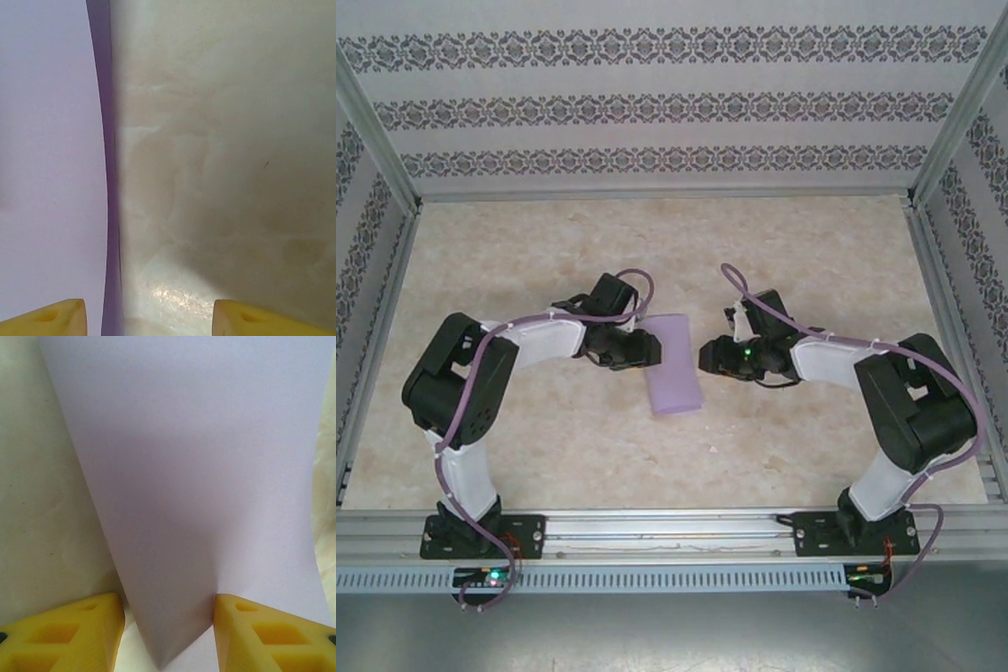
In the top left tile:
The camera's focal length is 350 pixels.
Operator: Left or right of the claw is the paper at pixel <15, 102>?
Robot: left
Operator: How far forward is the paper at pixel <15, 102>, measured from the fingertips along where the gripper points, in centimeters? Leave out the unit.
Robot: 8.2
